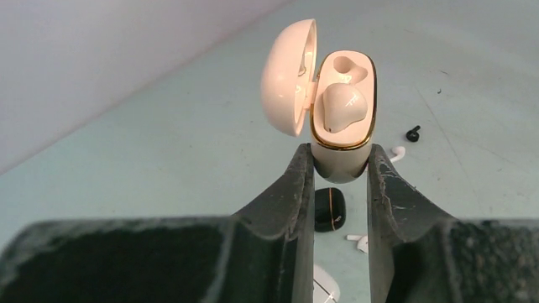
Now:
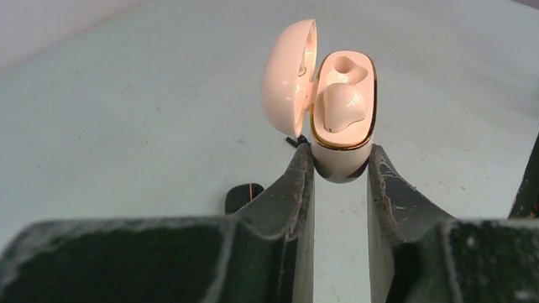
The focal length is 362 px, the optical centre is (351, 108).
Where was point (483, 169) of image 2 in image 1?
out of view
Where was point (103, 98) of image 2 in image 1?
[208, 114]
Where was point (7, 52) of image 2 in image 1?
[140, 78]
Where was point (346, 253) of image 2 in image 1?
hidden
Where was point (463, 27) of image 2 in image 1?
out of view
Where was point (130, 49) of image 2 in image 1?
[230, 72]
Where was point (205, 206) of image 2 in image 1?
hidden
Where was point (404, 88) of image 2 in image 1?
[479, 100]
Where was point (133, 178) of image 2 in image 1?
[230, 181]
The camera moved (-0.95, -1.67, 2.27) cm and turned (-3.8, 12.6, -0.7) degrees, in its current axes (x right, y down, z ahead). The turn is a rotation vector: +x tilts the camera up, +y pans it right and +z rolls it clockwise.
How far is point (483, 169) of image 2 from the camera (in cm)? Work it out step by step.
Match in image 1: out of view, so can't triangulate
Depth by eye ≈ 44.7 cm
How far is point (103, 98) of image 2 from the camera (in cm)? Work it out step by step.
Match in image 1: (208, 114)
Lens distortion: small
With the camera's turn undone = (208, 114) rotated by (3.8, -12.6, 0.7) degrees = (105, 87)
Shift in y = 87 − 98 = -11 px
Pixels from centre = 87 − 108 = -21 px
Depth = (focal length × move down − pixels from centre × move ahead) / shift = (362 × (-1.67) − (-21) × 2.27) / (-11) = (-604.54 − (-47.67)) / (-11) = -556.87 / (-11) = 50.6 cm
